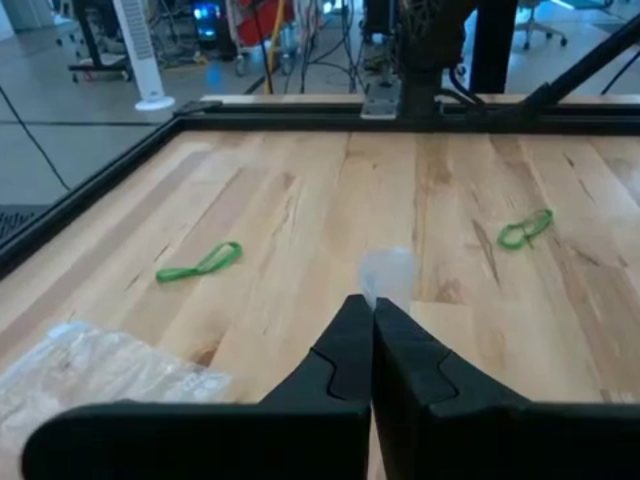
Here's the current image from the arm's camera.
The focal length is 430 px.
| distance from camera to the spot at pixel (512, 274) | 35 cm |
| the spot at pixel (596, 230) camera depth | 39 cm |
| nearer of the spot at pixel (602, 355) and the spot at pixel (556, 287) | the spot at pixel (602, 355) |
